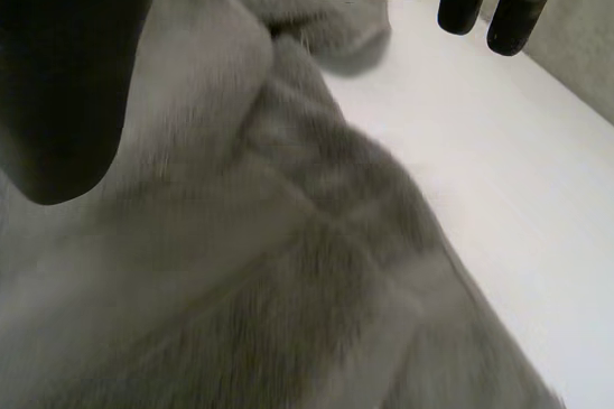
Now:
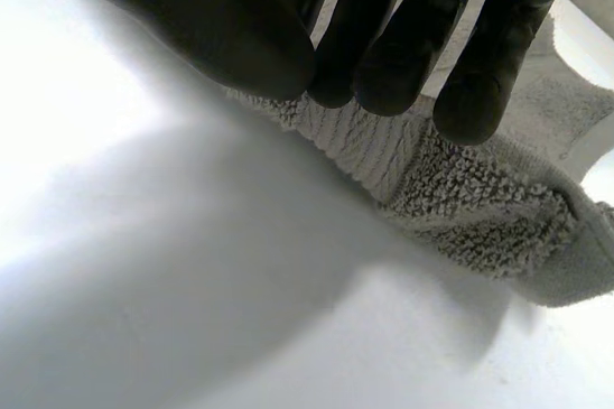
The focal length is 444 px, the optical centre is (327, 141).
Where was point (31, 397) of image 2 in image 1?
out of view
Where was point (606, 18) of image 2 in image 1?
[579, 85]
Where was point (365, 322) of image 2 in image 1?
out of view
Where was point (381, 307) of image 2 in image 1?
out of view
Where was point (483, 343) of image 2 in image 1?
out of view
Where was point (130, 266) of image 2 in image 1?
out of view
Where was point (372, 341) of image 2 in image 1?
out of view
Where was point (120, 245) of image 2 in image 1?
out of view
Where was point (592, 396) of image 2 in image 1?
out of view
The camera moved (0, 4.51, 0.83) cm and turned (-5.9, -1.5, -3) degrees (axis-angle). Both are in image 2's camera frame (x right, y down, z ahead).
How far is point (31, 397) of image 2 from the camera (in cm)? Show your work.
Same point in image 1: out of view, so can't triangulate
Estimated depth ≈ 10.5 cm
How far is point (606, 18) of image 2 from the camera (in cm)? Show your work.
Same point in image 1: (579, 85)
Lens distortion: small
Corrected for the turn = (579, 85) rotated by (5.9, 1.5, 3) degrees = (603, 51)
Parallax in y = 51 − 18 = 33 px
Pixels from centre = 51 − 141 = -90 px
Depth = (focal length × move down − pixels from centre × move ahead) ÷ parallax = (444 × 4.51 − (-90) × 0.83) ÷ 33 = (2002.44 − (-74.7)) ÷ 33 = 2077.14 ÷ 33 = 62.9 cm
